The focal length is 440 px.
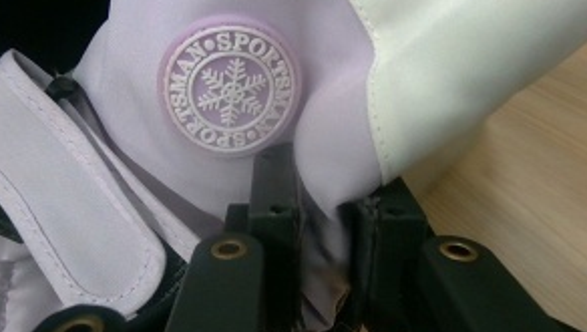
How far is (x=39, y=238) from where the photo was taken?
0.099 metres

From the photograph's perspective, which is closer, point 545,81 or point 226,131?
point 226,131

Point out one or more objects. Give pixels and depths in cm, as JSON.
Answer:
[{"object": "snowflake badge", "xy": [228, 89], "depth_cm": 9.0}]

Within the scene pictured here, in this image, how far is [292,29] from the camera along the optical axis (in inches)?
3.41

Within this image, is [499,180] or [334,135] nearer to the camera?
[334,135]

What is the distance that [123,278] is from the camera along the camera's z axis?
9.8cm

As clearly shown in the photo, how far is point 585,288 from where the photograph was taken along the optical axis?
215mm

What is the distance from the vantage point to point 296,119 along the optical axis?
95 millimetres

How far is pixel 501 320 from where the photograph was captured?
0.189 feet

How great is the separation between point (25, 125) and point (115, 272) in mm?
45

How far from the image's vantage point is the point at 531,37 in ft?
0.241

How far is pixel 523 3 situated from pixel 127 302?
0.320 ft

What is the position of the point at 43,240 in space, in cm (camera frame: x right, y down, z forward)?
(-5.9, 1.8, 10.0)

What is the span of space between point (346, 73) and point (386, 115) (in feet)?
0.038

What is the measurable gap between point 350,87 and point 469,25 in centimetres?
2.3

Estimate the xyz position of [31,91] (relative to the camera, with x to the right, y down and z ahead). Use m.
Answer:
(-0.069, -0.019, 0.111)

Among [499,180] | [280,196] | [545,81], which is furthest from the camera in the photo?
[545,81]

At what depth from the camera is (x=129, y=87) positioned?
3.78 inches
